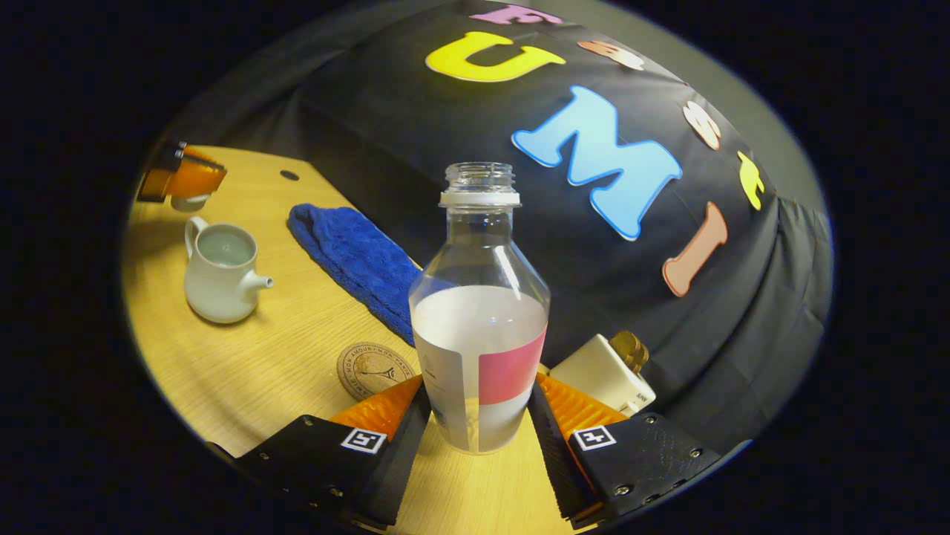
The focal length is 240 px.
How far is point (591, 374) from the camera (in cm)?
32.9
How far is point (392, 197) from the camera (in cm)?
48.2
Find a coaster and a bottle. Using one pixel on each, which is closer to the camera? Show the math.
Coaster: at (367, 380), depth ≈ 20.1 cm
Bottle: at (479, 296), depth ≈ 8.1 cm
Depths: 8.1 < 20.1
Closer: bottle
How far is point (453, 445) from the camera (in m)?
0.120
